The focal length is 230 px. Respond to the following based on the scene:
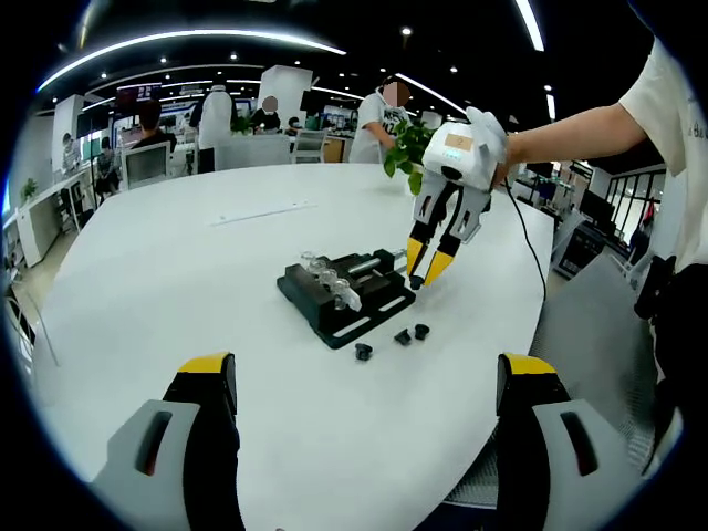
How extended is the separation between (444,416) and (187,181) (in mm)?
1058

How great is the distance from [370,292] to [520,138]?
0.962 ft

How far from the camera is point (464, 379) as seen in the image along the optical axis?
214 mm

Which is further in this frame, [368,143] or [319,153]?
[319,153]

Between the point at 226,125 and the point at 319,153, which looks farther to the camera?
the point at 319,153

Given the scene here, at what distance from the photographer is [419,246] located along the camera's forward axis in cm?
27.2

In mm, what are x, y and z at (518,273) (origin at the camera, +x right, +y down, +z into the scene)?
(353, 39, 447)

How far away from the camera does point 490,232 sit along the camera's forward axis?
64.9 cm

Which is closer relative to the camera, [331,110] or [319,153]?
[319,153]

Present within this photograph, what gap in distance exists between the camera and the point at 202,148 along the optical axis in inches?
67.34

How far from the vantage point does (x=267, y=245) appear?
15.60 inches

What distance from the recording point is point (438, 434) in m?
0.16

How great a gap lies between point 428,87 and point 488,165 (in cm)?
612.0

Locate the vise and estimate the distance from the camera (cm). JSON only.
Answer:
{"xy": [344, 300], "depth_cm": 24.9}

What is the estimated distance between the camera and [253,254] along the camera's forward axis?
0.36 metres

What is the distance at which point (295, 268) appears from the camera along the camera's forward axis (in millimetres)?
276

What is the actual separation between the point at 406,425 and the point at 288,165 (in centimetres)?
117.9

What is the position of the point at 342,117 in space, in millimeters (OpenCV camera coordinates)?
(-535, -3589, 5275)
